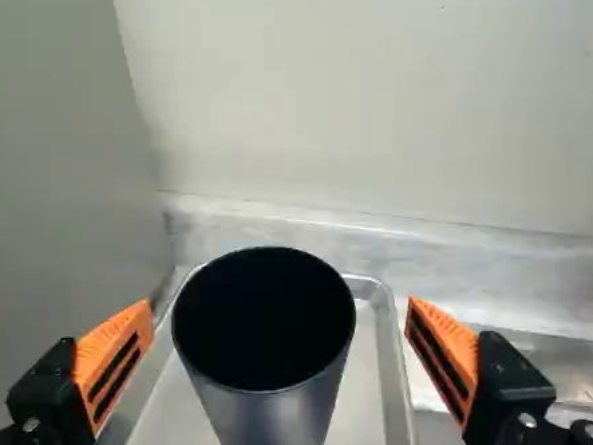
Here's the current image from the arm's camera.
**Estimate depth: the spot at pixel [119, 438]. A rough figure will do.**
0.24 m.

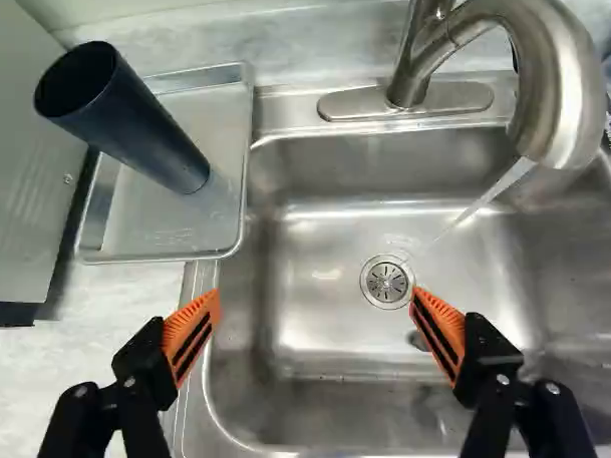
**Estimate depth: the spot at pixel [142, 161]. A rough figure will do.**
0.27 m.

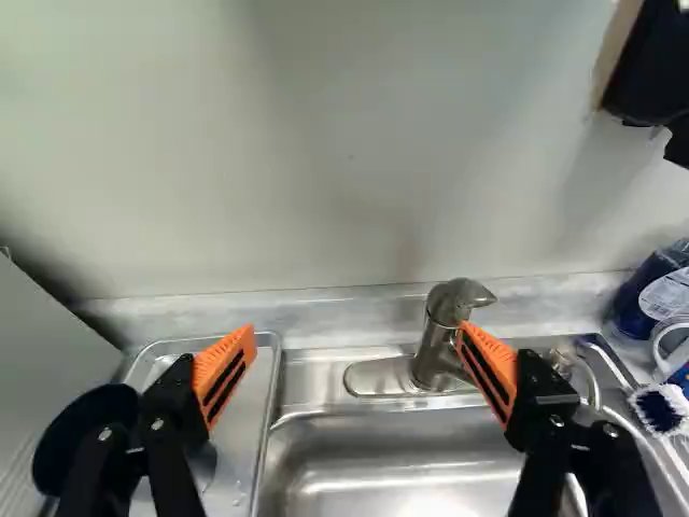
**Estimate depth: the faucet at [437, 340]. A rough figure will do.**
0.30 m.

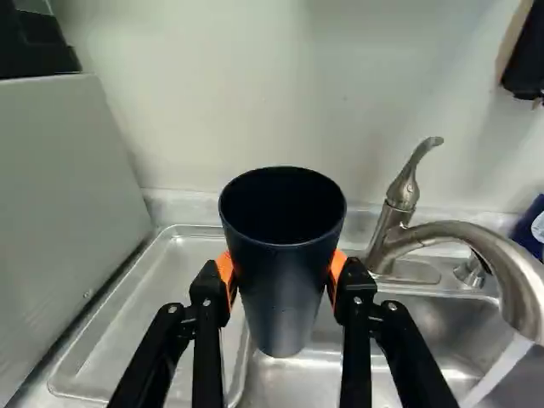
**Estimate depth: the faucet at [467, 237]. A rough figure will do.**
0.21 m.

